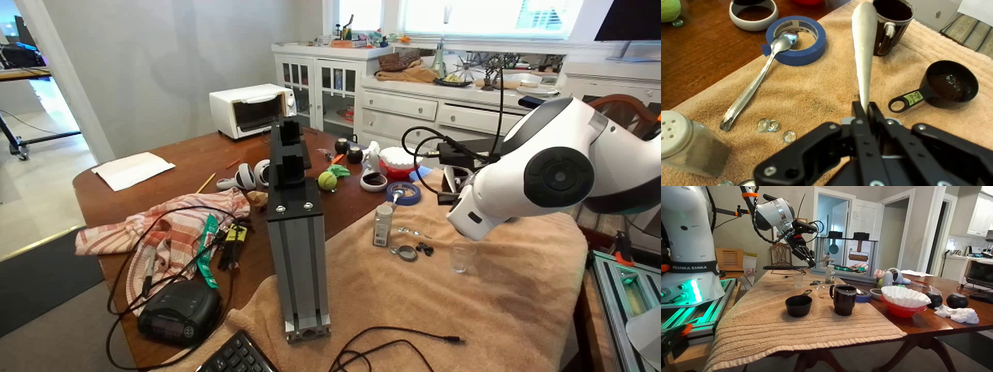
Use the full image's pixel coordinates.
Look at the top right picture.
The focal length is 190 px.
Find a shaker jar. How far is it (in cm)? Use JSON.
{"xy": [704, 152], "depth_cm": 19.6}
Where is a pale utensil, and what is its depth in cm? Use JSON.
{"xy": [864, 43], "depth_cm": 17.4}
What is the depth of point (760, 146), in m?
0.263
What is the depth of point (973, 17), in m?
1.113
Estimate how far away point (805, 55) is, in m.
0.324
